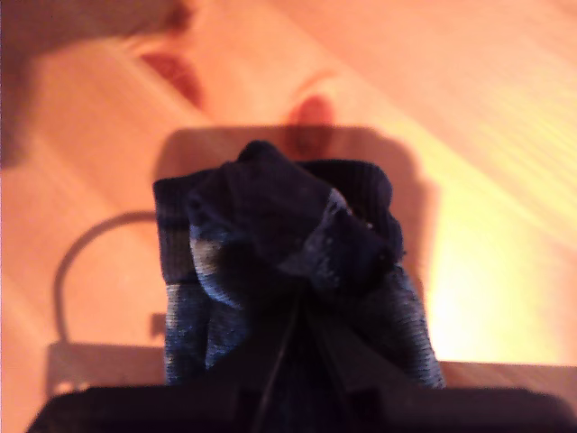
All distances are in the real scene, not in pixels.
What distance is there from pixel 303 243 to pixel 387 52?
0.251 ft

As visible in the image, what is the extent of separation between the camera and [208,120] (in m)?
0.150

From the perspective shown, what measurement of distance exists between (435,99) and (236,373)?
0.358 feet

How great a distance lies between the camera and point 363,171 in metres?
0.132

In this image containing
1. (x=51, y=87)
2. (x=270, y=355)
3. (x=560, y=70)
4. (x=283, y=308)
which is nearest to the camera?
(x=270, y=355)

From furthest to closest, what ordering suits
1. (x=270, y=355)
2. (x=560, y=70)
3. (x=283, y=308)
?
(x=560, y=70) > (x=283, y=308) > (x=270, y=355)

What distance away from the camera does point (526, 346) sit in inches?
4.96

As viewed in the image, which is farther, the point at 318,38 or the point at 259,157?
the point at 318,38

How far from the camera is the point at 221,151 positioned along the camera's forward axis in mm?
149

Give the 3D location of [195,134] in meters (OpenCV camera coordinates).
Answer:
(-0.036, -0.030, 0.151)

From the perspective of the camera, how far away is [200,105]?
151 mm

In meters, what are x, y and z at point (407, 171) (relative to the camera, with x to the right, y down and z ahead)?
(0.038, -0.015, 0.138)

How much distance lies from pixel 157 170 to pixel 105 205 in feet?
0.077

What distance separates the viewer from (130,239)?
0.495 feet

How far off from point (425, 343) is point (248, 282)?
0.184ft

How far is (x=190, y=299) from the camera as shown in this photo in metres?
0.140

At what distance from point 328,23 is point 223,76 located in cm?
4.2

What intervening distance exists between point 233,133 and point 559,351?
127 mm

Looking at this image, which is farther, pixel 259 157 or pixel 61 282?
pixel 61 282

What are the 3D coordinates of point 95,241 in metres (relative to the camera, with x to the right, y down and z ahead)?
(-0.074, 0.009, 0.153)

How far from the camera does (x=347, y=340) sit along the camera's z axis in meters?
0.097

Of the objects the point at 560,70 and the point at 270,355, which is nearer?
the point at 270,355

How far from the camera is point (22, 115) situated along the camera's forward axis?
16.1cm
